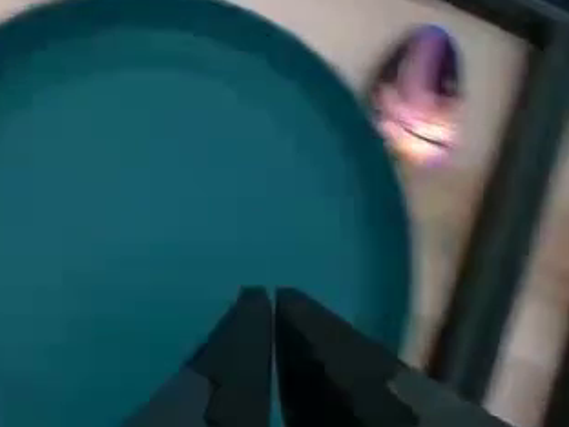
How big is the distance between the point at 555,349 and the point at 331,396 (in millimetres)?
229

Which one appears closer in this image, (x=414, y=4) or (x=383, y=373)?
(x=383, y=373)

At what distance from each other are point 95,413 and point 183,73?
139 mm

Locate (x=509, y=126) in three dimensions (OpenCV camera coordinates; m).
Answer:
(0.099, -0.039, 0.277)

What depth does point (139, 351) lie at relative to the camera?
226 millimetres

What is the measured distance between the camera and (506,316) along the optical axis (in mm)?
252

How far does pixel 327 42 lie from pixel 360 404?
0.23m

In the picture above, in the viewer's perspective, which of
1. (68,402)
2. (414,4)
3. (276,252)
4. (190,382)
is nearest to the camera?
(190,382)

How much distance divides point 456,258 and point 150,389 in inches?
5.52

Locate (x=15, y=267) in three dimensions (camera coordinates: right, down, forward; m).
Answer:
(-0.105, 0.021, 0.218)

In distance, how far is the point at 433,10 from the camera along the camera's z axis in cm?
28.4

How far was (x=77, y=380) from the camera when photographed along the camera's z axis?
8.54 inches

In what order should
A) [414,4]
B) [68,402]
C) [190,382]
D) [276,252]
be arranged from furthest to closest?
[414,4] > [276,252] > [68,402] > [190,382]

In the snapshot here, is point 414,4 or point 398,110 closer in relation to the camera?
point 398,110

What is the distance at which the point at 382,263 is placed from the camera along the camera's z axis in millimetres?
251

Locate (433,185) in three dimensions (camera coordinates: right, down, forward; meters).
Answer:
(0.064, -0.012, 0.268)

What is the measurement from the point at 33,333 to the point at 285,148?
12.4 cm

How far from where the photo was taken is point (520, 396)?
0.26 metres

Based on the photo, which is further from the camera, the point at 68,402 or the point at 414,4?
the point at 414,4

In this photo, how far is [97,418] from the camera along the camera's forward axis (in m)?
0.22

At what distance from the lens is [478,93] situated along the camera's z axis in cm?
28.1

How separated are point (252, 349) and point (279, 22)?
214mm

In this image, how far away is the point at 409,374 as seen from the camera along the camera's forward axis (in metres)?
0.07
